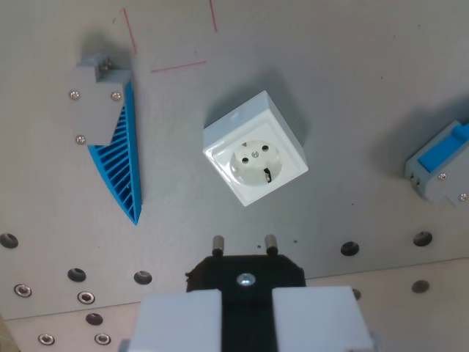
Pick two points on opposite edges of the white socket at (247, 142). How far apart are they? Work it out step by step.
True size ~ 7.0 cm
Opposite edges: (229, 113), (276, 187)
Apparent size = sqrt((276 - 229)**2 + (187 - 113)**2) = 88 px
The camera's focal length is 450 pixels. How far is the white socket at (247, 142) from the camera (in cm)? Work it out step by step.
Distance from the camera = focal length * true size / apparent size = 450 * 7.0 / 88 = 35.8 cm
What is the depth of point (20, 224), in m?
0.424
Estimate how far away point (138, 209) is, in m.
0.393
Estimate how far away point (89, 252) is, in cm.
44.0
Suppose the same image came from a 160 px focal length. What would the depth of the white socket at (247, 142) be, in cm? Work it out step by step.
Distance from the camera = focal length * true size / apparent size = 160 * 7.0 / 88 = 12.7 cm
